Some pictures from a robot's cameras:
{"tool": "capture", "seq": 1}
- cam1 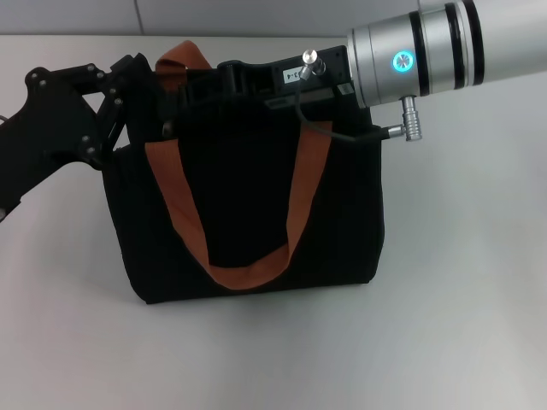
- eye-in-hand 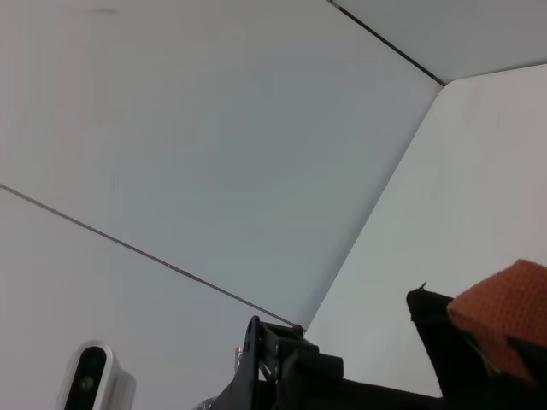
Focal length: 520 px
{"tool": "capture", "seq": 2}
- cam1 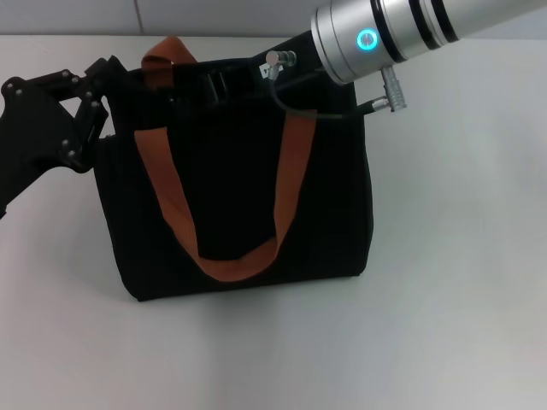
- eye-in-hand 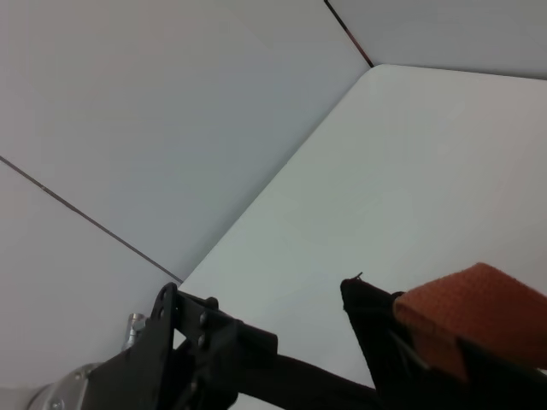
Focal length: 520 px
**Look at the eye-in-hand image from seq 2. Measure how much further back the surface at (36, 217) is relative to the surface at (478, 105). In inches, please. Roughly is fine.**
Around 4 inches, I think.

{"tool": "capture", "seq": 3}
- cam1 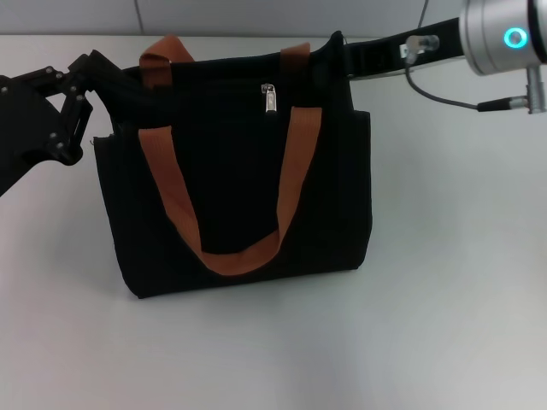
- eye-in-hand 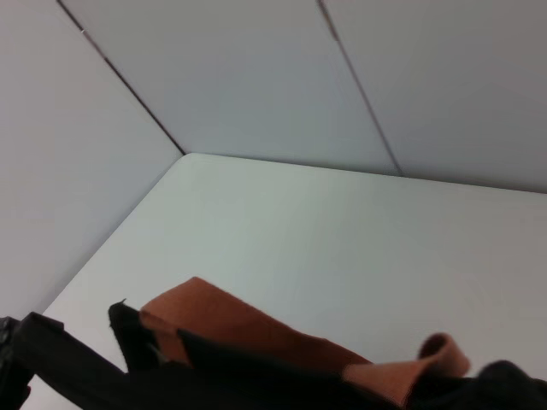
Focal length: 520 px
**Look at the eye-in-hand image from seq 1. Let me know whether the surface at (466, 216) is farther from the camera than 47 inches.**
No

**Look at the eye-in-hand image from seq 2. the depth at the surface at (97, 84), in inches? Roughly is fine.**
It's roughly 24 inches from the lens.

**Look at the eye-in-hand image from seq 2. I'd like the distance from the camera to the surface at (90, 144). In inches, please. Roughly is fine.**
Around 25 inches.

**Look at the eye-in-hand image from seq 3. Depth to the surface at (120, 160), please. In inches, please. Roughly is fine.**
Roughly 31 inches from the viewpoint.

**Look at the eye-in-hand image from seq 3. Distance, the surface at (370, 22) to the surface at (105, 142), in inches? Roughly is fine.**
It comes to 19 inches.

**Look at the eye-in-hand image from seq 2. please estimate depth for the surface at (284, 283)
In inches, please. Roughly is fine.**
It's 22 inches away.

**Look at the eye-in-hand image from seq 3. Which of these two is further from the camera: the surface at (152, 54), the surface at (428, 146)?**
My answer is the surface at (152, 54).

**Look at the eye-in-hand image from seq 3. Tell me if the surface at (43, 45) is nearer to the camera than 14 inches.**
No

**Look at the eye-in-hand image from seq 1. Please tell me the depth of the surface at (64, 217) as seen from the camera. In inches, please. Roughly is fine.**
26 inches, roughly.

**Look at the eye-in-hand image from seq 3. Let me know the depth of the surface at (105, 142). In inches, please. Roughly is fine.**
Its depth is about 30 inches.

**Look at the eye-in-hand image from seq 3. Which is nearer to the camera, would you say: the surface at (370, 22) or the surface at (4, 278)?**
The surface at (370, 22) is nearer.

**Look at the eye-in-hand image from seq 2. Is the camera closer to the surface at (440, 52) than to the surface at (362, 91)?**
Yes

